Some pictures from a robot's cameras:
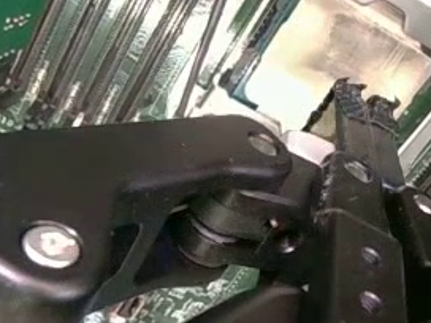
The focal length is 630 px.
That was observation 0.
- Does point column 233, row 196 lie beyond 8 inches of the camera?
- no
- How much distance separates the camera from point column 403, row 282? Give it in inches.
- Point column 403, row 282 sits about 3.5 inches away.
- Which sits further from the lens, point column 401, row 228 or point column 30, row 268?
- It's point column 401, row 228.
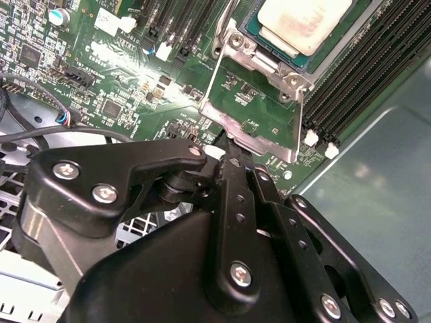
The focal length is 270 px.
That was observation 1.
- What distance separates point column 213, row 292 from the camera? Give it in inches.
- Looks like 2.3 inches.
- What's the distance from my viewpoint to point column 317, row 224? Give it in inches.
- 4.3 inches, roughly.
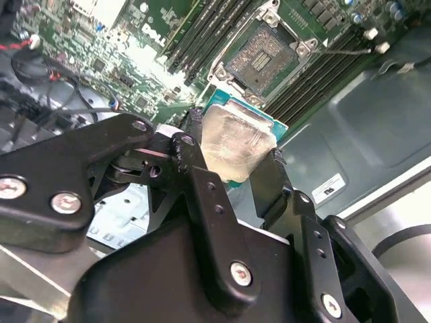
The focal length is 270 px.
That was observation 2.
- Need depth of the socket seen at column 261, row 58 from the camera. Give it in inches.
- I'd estimate 10.9 inches.
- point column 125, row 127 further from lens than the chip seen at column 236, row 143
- no
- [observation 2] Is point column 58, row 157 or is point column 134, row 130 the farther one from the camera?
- I'd go with point column 134, row 130.
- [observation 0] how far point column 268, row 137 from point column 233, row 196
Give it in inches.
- Approximately 0.6 inches.
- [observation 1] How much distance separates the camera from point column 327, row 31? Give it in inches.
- About 6.2 inches from the camera.
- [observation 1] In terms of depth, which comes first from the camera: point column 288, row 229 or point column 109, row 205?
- Should be point column 109, row 205.
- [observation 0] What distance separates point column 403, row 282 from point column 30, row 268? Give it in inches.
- About 2.0 inches.
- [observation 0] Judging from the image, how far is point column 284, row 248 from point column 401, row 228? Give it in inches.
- About 0.9 inches apart.
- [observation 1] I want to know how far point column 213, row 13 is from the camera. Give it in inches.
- Close to 6.2 inches.
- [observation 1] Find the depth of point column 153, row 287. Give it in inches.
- I'd estimate 2.2 inches.
